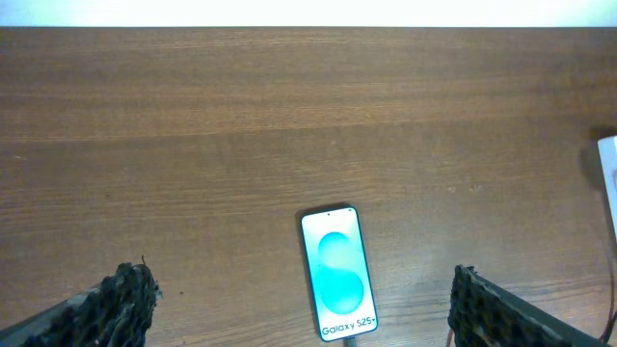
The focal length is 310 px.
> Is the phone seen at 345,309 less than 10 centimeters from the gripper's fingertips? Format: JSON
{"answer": false}
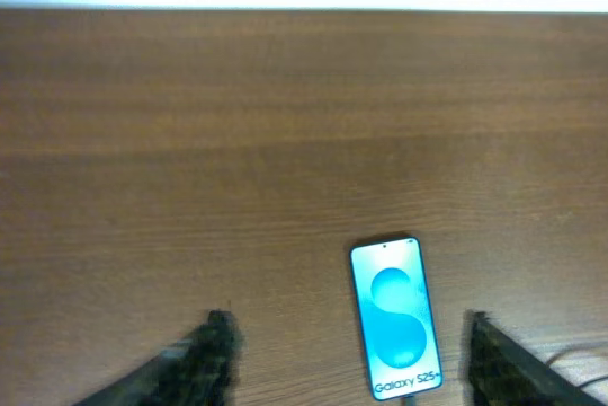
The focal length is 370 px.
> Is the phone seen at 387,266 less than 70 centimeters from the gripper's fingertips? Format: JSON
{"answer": true}
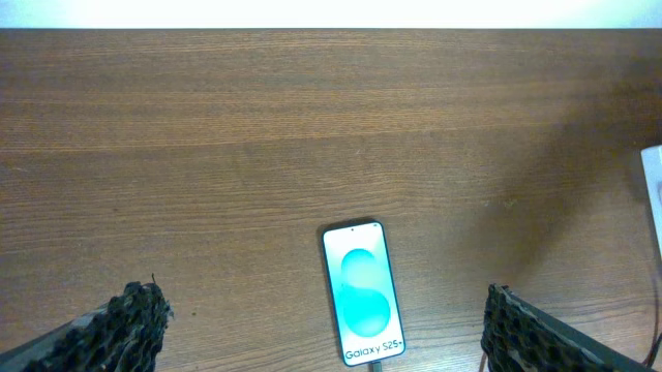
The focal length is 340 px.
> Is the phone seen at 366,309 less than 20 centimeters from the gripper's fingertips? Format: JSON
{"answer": false}
